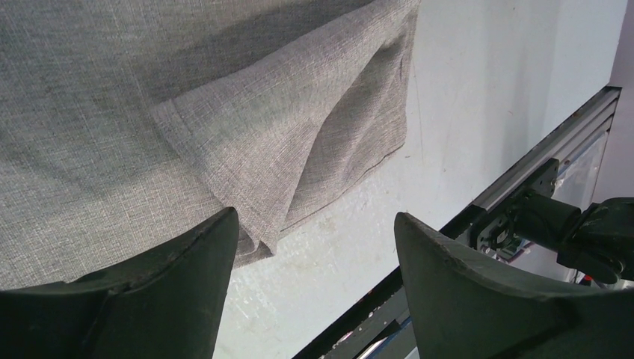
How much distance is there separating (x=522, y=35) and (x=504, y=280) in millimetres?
344

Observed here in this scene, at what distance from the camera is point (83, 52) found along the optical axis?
0.14 meters

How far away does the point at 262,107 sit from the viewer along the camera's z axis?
0.529ft

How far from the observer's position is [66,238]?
0.15m

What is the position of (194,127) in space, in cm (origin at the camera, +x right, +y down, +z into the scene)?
(-5.8, -2.5, 15.1)

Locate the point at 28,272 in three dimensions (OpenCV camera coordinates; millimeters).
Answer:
(-136, 43, 149)

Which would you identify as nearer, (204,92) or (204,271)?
(204,271)

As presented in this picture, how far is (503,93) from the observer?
0.34 m

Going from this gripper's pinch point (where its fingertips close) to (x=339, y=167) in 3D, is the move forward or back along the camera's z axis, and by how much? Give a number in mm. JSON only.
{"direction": "forward", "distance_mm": 71}

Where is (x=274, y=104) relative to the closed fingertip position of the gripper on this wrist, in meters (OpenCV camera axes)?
(-0.021, -0.057, 0.015)

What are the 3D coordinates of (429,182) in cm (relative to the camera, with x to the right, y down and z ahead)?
(10.8, 0.2, 31.2)

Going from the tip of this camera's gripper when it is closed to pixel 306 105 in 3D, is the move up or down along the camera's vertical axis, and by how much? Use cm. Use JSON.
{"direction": "up", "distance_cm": 5.9}

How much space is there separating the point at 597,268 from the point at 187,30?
17.34 inches

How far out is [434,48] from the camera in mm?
255

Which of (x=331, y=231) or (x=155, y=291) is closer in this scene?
(x=155, y=291)

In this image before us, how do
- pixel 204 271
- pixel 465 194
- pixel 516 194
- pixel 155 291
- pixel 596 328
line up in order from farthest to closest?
pixel 516 194, pixel 465 194, pixel 204 271, pixel 155 291, pixel 596 328

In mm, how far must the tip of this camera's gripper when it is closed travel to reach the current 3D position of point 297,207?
69

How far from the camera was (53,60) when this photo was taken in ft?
0.43

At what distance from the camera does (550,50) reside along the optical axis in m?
0.36

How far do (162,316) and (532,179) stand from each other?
1.596ft

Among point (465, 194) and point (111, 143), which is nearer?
point (111, 143)

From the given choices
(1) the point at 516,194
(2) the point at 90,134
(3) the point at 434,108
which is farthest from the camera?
(1) the point at 516,194

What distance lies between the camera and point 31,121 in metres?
0.13

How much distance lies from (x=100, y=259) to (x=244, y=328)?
116 mm

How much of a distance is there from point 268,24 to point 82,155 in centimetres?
11.4

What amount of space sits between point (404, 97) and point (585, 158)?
488mm

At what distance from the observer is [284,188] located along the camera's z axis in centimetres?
19.9
